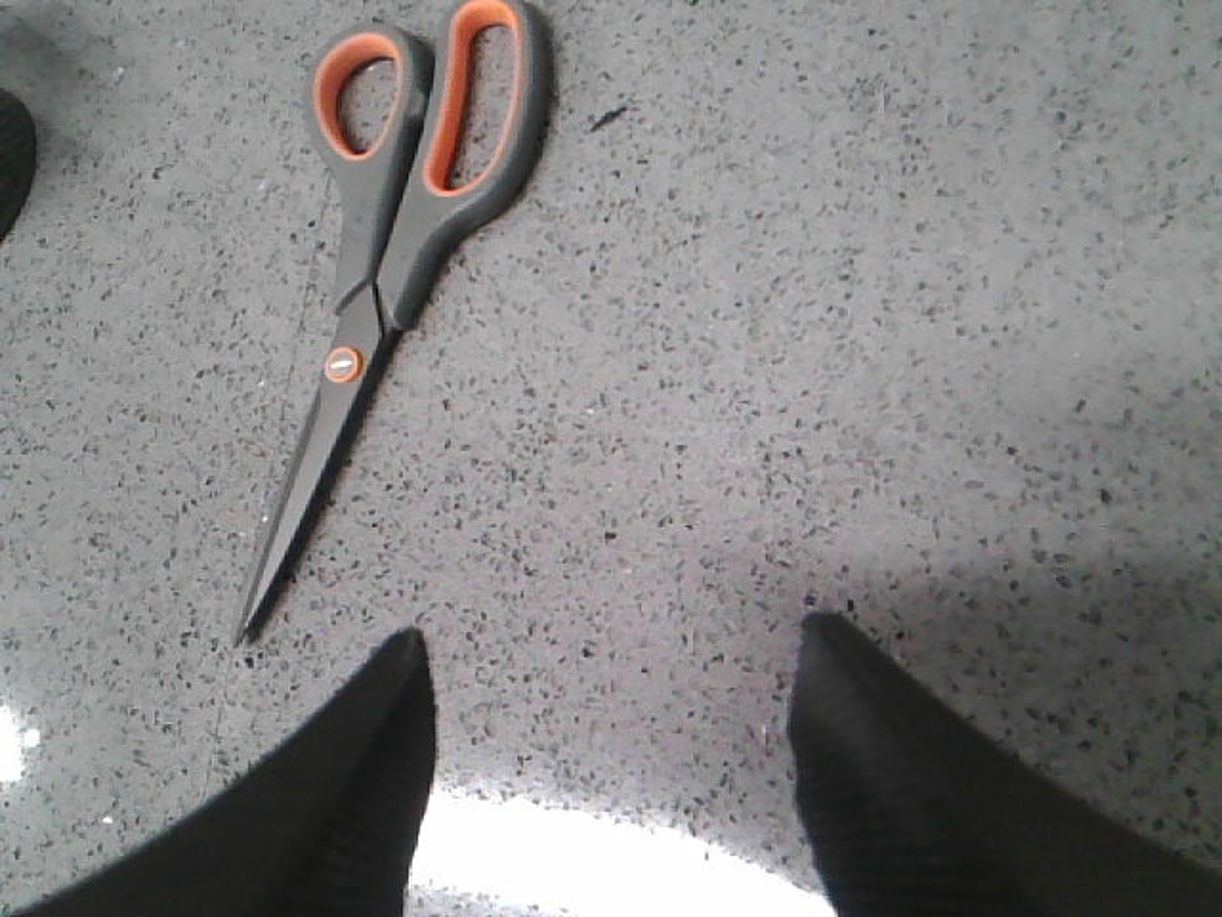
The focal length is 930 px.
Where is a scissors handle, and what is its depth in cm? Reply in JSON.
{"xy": [440, 214], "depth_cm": 26.5}
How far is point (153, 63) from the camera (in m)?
0.330
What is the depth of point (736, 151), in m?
0.255
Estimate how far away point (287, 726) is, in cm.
24.9
